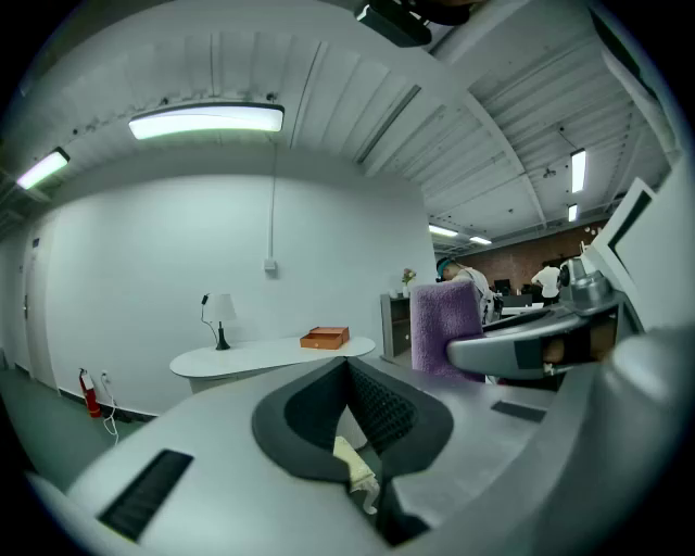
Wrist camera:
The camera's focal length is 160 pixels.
Compared with pixel (299, 299), pixel (399, 200) is farther from the lens by 0.62 m.
Of the pair the cloth @ (442, 326) and pixel (331, 269), the one farther out is pixel (331, 269).
In camera coordinates, pixel (293, 133) has a depth of 1.24 m.
Pixel (237, 281) lies at roughly 1.11 m from the camera.
The camera sees pixel (454, 160) at a depth of 1.62 m.
From the lens, pixel (328, 260) is about 1.43 m away.
